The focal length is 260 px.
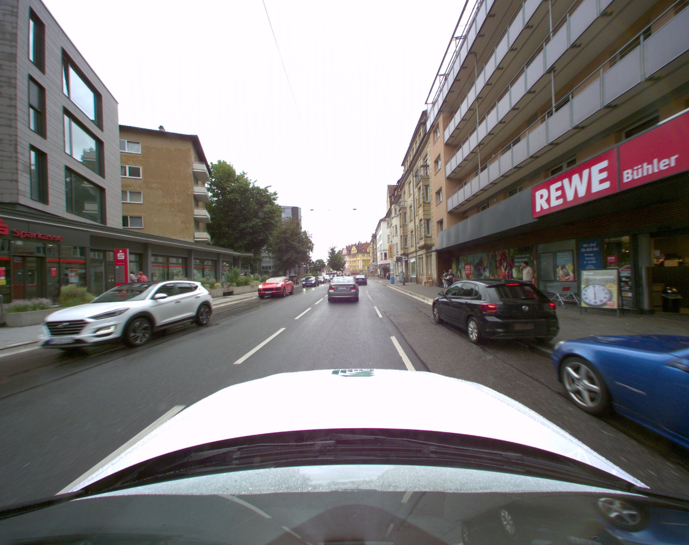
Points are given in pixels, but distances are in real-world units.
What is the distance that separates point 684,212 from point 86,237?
24151mm

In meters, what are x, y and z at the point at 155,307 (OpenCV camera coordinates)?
(-5.04, 0.93, 6.99)

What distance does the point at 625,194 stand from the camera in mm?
6039

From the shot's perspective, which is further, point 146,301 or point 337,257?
point 337,257

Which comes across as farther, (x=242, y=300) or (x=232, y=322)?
(x=242, y=300)

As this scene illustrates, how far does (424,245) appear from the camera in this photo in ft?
81.4

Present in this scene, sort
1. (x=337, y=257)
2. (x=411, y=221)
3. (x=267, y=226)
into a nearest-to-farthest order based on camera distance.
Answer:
(x=411, y=221)
(x=267, y=226)
(x=337, y=257)

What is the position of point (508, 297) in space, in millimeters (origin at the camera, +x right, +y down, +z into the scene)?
(3467, 525, 5381)

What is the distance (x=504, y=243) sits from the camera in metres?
14.3

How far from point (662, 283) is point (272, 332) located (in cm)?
1361

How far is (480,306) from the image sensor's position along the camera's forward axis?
18.1ft

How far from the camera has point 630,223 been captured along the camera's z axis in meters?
7.59

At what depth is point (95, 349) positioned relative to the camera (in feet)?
20.3

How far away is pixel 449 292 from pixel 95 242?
66.7 ft

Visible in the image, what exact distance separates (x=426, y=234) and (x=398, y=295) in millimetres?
9391

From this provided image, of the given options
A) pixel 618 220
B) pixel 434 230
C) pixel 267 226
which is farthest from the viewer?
pixel 267 226

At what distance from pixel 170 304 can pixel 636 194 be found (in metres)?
12.7

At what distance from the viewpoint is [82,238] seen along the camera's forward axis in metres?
14.3

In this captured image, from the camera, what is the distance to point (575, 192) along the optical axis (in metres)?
7.23

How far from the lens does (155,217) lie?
29255 mm

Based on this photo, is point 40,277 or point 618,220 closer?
point 618,220

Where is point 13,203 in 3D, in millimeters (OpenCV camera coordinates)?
(-15617, -3238, 12492)

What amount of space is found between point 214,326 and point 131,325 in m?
2.45
